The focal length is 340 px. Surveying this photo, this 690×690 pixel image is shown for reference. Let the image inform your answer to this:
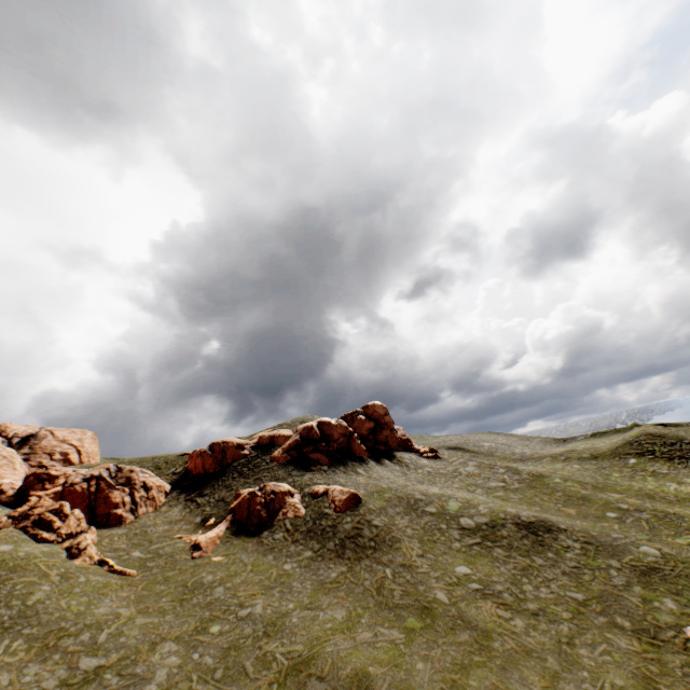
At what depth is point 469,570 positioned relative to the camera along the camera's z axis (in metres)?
24.2

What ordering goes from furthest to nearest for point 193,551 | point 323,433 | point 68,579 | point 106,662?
point 323,433 > point 193,551 > point 68,579 > point 106,662

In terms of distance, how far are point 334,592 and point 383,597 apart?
314 cm

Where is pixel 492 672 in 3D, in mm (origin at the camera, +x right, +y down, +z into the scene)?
(6998, 15560, 16406)

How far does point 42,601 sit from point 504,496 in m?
38.4

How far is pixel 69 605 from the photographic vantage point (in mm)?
19906

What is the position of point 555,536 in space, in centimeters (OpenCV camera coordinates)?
(1684, 1529, 2756)

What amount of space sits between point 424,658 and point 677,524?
27.5 metres

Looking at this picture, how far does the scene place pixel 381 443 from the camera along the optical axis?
50.2m

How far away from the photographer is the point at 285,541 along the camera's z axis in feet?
92.6

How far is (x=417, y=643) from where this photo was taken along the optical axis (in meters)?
18.1

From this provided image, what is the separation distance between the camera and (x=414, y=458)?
4794cm

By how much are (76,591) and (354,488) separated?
71.4ft

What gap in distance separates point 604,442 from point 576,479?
23.8 meters

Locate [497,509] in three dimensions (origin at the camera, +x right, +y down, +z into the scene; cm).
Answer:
(1384, 1491, 3130)

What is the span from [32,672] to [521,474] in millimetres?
45027

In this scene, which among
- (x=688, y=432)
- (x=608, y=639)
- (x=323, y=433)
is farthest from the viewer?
(x=688, y=432)

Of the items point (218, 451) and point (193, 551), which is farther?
point (218, 451)

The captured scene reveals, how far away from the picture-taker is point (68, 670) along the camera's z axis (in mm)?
16234

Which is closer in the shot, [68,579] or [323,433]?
[68,579]

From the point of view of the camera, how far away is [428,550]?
86.0 ft

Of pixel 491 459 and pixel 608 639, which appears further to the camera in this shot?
pixel 491 459

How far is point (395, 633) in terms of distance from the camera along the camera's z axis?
18844 millimetres
